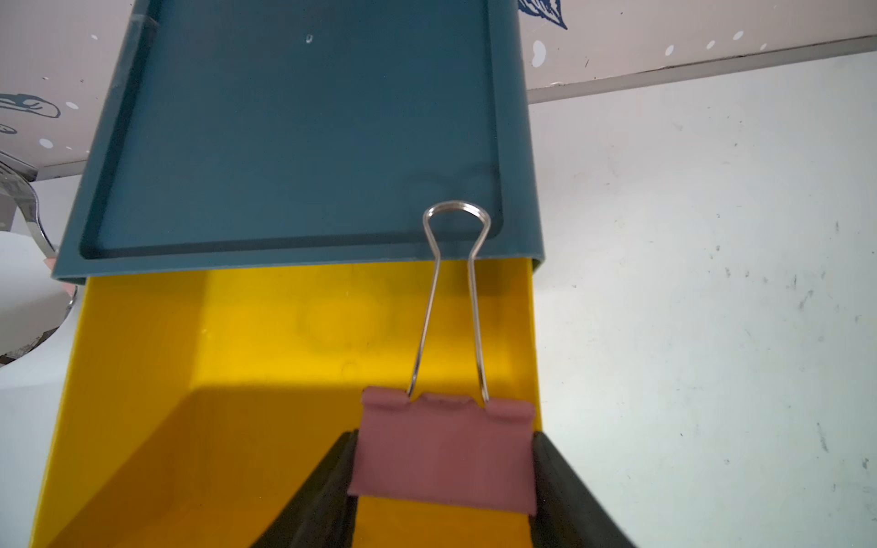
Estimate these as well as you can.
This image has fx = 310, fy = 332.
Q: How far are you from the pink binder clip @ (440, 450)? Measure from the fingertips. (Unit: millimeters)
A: 11
